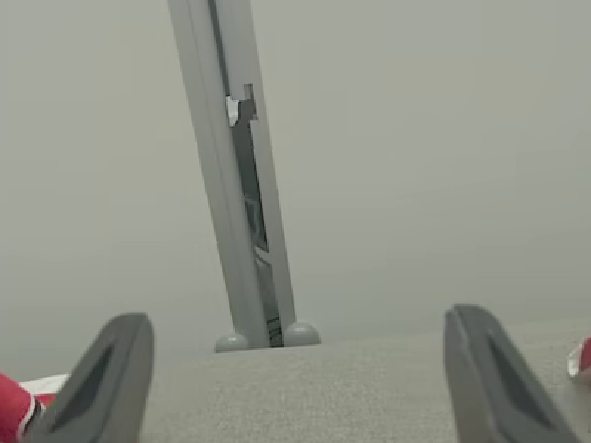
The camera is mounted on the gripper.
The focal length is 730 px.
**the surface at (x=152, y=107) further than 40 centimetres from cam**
yes

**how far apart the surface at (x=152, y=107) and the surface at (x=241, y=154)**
roughly 9.7 centimetres

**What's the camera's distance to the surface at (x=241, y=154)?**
roughly 73.5 centimetres

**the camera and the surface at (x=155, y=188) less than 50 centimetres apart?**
no

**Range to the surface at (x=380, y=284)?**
roughly 76.3 centimetres

